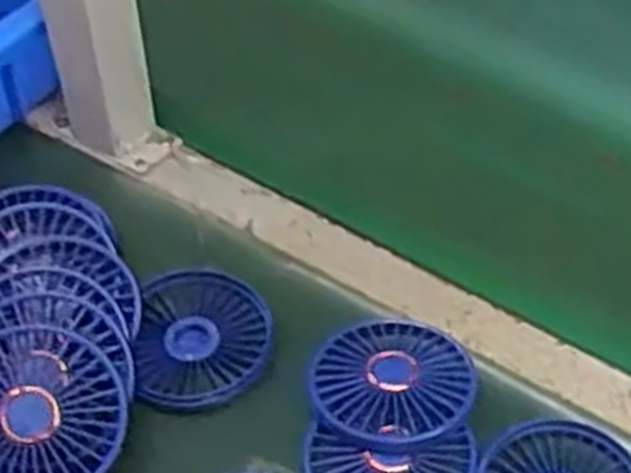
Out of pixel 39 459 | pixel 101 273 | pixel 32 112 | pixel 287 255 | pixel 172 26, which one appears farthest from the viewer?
pixel 172 26

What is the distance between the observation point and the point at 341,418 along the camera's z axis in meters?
0.563

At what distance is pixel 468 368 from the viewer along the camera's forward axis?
1.894ft

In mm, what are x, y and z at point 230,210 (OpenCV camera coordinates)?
(-51, -15, 675)

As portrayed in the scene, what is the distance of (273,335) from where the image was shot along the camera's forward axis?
0.614m

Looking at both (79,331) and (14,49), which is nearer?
(79,331)

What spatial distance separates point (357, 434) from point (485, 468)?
67mm

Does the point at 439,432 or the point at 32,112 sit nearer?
the point at 439,432

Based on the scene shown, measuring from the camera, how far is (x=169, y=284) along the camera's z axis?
24.84 inches

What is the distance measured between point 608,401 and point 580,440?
0.037 m

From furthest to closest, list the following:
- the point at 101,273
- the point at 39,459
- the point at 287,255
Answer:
the point at 287,255 → the point at 101,273 → the point at 39,459

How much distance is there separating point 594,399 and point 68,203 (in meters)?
0.310

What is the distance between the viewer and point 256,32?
812 millimetres

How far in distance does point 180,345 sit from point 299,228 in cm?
10.9

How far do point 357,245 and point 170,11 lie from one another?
246mm

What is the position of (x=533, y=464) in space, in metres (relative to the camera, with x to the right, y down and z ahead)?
(0.111, 0.116, 0.550)

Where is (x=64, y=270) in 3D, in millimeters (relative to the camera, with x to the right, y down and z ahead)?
(-131, 18, 595)

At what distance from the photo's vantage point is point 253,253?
65.6 centimetres

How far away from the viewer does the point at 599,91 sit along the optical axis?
80.0 cm

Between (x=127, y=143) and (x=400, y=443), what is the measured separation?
268mm

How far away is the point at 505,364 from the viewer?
60.1cm

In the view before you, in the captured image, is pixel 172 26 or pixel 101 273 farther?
pixel 172 26

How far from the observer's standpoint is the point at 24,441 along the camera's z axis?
0.533 m
